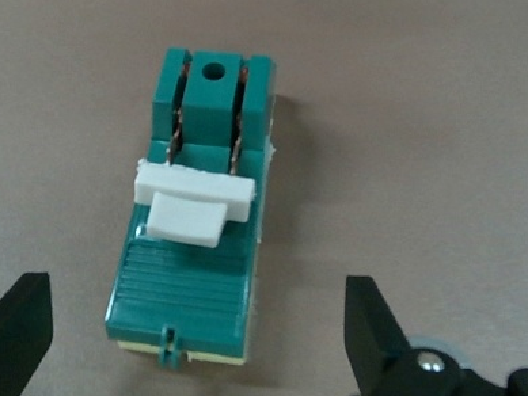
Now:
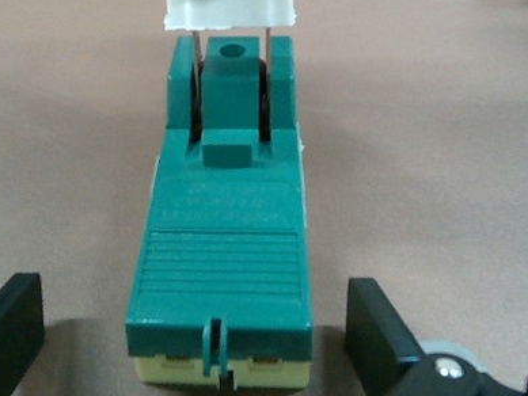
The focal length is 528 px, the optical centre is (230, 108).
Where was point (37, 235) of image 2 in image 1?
[45, 210]
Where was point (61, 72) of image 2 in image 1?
[69, 34]
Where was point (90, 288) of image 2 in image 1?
[87, 263]
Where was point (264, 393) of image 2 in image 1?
[212, 366]
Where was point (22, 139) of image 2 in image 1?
[33, 109]
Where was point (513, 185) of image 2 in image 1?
[462, 190]
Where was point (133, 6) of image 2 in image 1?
out of view
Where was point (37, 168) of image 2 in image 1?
[46, 143]
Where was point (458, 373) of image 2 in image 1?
on the gripper
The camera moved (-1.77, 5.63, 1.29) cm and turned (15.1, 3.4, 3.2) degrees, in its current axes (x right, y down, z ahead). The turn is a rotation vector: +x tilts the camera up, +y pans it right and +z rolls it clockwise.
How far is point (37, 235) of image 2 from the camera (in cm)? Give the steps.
Same point in image 1: (45, 210)
Lens distortion: small
Without the rotation = (45, 210) rotated by (-15.1, -3.4, -3.2) degrees = (0, 383)
Shift in y = 383 - 235 = 148 px
Pixels from centre = 383 - 108 = 275 px
Depth = (focal length * move down - pixels from centre * move ahead) / shift = (528 * 5.63 - 275 * 1.29) / 148 = (2972.64 - 354.75) / 148 = 2617.89 / 148 = 17.7 cm
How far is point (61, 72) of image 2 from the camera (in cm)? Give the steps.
Same point in image 1: (69, 34)
Lens distortion: small
Without the rotation = (69, 34) rotated by (-15.1, -3.4, -3.2) degrees = (34, 184)
Shift in y = 184 - 72 = 112 px
Pixels from centre = 184 - 108 = 76 px
Depth = (focal length * move down - pixels from centre * move ahead) / shift = (528 * 5.63 - 76 * 1.29) / 112 = (2972.64 - 98.04) / 112 = 2874.6 / 112 = 25.7 cm
